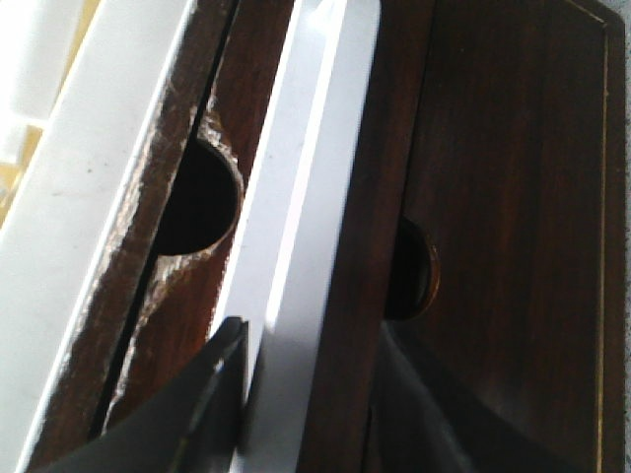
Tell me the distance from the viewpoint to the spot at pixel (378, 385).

The z-distance from the camera to the spot at pixel (378, 385) is 10.5 cm.

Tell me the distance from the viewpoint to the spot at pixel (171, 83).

The z-distance from the camera to the spot at pixel (171, 83) is 16.3 cm.

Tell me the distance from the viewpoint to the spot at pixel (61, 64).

The z-distance from the camera to the spot at pixel (61, 64) is 15.7 cm.

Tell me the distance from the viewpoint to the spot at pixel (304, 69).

The z-distance from the camera to the spot at pixel (304, 69) is 14.9 cm.

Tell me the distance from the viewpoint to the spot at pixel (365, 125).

The z-distance from the camera to the spot at pixel (365, 125) is 17.9 cm.

